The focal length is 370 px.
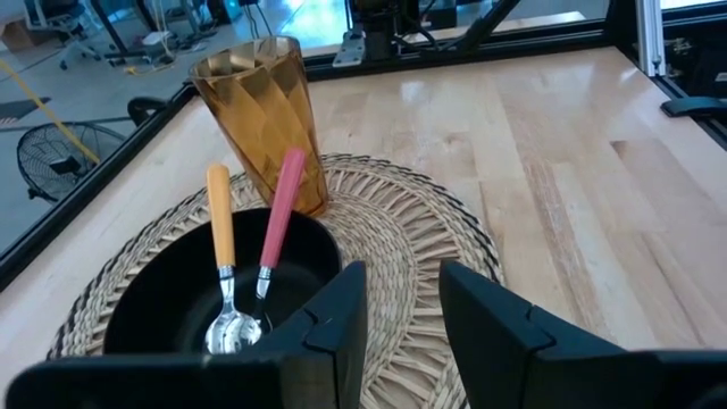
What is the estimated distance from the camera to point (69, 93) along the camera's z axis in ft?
11.818

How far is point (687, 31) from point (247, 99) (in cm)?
65.4

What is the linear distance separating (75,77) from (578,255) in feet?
16.965

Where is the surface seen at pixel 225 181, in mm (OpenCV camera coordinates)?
(-118, -23, 308)

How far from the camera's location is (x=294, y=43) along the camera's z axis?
30.1cm

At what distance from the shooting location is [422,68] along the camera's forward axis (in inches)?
23.98

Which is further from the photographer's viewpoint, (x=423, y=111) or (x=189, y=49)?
(x=189, y=49)

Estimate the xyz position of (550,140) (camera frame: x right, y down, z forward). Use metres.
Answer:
(0.208, -0.077, 0.413)

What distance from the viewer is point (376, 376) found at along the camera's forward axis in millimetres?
245

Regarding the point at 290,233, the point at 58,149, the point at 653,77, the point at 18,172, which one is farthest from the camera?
the point at 18,172

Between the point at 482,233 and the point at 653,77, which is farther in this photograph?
the point at 653,77

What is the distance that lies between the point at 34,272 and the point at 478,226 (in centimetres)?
46.7

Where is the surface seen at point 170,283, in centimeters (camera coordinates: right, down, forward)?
(-15.4, 5.9, 28.8)

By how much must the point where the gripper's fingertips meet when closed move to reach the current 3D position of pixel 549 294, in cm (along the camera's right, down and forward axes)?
(12.6, 4.5, 16.4)

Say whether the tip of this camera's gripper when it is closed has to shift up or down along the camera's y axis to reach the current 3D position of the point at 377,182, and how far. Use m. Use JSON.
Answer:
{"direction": "up", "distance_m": 0.048}

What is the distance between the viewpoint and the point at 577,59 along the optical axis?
0.543 metres

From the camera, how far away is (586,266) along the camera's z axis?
0.285m

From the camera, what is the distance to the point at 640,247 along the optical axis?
0.290 m

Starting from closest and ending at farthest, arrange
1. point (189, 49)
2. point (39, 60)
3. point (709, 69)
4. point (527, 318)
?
1. point (527, 318)
2. point (709, 69)
3. point (189, 49)
4. point (39, 60)

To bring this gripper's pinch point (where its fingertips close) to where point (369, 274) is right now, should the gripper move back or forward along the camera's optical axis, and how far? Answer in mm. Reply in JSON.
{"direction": "forward", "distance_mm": 200}

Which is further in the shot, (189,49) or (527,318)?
(189,49)

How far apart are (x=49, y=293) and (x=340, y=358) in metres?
0.436

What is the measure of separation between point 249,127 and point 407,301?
184 mm

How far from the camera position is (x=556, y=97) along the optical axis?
479 millimetres

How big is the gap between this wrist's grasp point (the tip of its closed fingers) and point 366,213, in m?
0.258

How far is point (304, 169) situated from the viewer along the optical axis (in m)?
0.331

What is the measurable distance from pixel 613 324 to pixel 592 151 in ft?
0.681
